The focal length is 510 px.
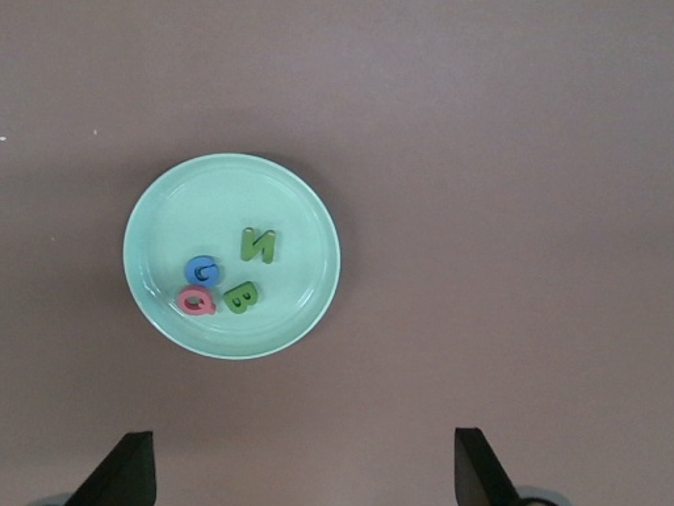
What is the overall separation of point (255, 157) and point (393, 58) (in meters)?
0.151

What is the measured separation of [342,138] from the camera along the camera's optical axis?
469 mm

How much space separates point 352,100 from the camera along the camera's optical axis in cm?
46.0

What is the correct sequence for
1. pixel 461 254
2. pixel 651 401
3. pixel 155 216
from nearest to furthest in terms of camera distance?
1. pixel 155 216
2. pixel 461 254
3. pixel 651 401

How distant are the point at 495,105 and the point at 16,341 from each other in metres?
0.518

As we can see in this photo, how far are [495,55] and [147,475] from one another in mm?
442

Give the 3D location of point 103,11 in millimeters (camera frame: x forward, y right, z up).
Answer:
(428, -198, 205)

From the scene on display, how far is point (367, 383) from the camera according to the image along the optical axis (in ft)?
1.767

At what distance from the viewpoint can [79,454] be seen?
540 mm

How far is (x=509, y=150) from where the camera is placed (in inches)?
18.93

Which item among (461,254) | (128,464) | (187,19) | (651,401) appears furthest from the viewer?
(651,401)

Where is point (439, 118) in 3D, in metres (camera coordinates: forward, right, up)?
(0.469, 0.095, 0.124)

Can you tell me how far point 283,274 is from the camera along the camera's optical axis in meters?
0.495

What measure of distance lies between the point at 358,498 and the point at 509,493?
516mm

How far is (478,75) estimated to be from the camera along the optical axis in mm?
461

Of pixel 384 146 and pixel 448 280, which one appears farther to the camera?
pixel 448 280

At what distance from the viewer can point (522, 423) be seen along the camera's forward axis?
56.4cm

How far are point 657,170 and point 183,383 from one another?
52.2 cm

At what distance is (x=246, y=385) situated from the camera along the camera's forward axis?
0.530 m

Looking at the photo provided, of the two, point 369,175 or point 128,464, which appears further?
point 369,175

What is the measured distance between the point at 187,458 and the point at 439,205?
379mm

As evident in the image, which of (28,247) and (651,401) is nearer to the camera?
(28,247)

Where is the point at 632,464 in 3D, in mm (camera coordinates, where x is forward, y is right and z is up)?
(589, 346, -248)
